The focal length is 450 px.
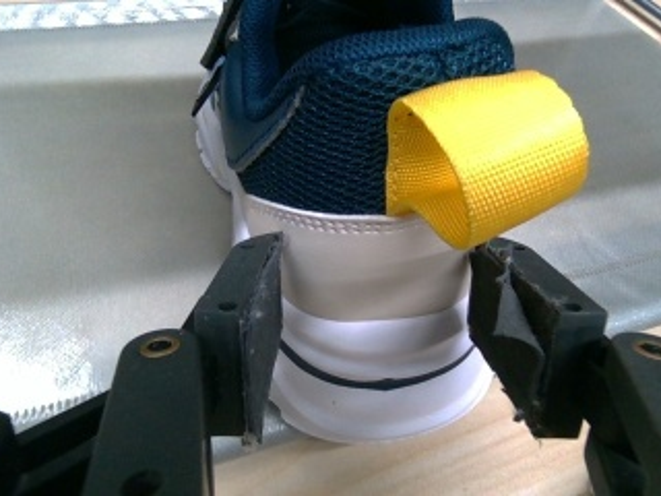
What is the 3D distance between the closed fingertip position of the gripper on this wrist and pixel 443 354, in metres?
0.029

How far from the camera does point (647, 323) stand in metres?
0.168

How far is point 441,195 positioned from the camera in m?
0.081

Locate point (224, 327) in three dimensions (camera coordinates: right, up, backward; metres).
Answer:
(-0.017, -0.013, -0.073)

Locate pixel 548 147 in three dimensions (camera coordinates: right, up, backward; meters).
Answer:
(0.037, 0.017, -0.075)

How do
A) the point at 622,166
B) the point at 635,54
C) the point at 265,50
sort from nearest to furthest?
1. the point at 265,50
2. the point at 622,166
3. the point at 635,54

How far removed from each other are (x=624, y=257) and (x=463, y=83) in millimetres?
149

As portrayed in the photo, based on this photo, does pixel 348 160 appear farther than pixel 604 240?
No

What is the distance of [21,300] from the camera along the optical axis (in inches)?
6.10

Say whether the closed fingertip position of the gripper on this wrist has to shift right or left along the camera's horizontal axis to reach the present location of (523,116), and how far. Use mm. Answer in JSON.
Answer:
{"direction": "right", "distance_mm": 21}

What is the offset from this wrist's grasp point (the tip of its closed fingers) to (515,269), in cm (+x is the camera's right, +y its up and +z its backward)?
(2.5, 0.3, 2.5)

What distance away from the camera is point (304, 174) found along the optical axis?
0.095 m

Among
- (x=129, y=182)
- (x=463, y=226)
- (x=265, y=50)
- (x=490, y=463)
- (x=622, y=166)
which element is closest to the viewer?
(x=463, y=226)

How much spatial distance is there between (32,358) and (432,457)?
0.130 meters

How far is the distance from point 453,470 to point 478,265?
72 millimetres

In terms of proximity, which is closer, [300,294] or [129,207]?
[300,294]

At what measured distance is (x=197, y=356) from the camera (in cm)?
6.8

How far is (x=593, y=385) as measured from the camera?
7.1cm

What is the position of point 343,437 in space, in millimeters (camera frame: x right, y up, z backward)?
(4, -51, -121)

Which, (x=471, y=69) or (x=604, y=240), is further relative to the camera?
(x=604, y=240)

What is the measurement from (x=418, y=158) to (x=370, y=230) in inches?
0.81

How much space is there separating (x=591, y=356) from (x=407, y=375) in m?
0.053

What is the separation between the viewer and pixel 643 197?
0.210 metres

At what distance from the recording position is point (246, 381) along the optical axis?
74 mm

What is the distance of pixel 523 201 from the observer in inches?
3.03

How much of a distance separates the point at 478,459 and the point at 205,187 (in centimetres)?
14.6

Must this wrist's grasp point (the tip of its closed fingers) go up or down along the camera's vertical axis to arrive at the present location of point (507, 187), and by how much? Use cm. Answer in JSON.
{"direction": "up", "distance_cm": 1.8}
